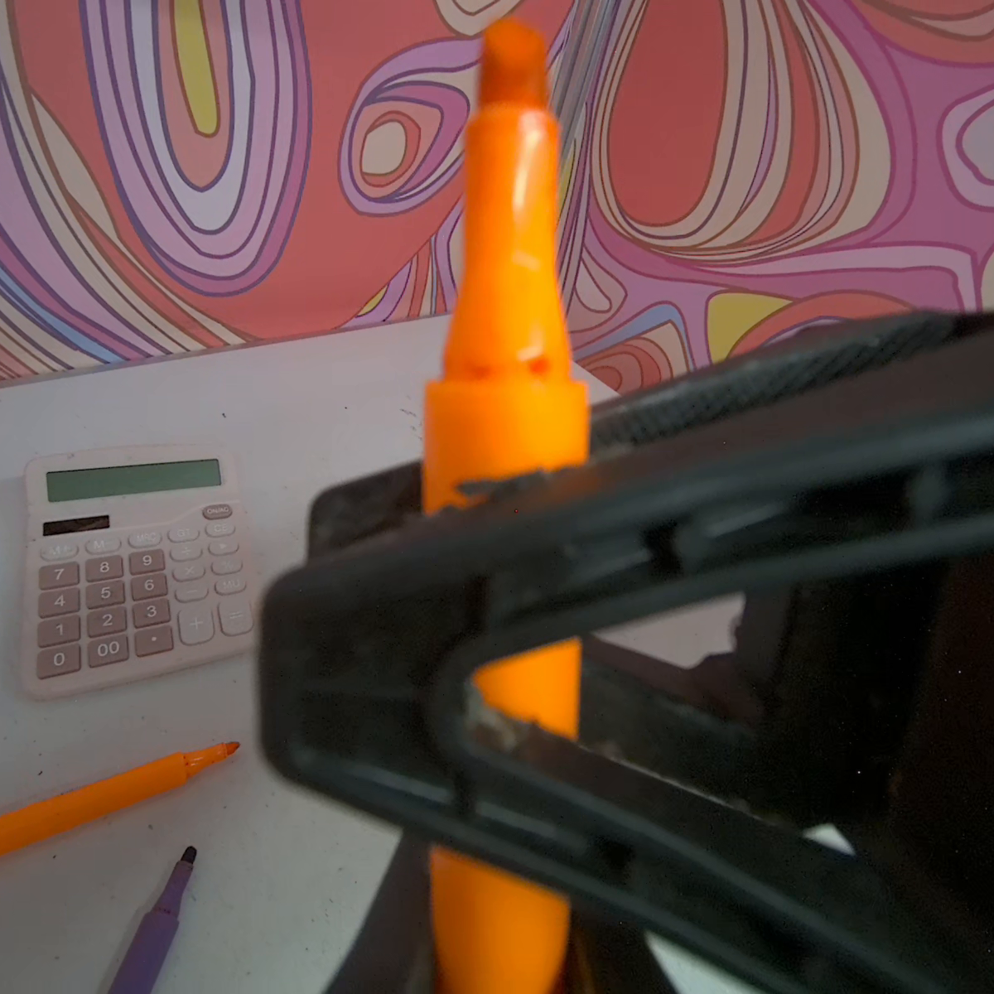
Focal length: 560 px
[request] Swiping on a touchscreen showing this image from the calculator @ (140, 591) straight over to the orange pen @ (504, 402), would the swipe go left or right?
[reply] right
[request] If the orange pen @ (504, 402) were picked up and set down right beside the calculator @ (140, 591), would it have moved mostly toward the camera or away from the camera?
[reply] away from the camera
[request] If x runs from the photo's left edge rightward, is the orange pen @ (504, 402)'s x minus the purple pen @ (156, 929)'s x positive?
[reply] yes
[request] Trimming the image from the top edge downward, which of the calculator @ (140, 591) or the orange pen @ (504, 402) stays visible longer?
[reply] the calculator
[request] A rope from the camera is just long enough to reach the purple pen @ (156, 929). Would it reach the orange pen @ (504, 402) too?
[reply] yes
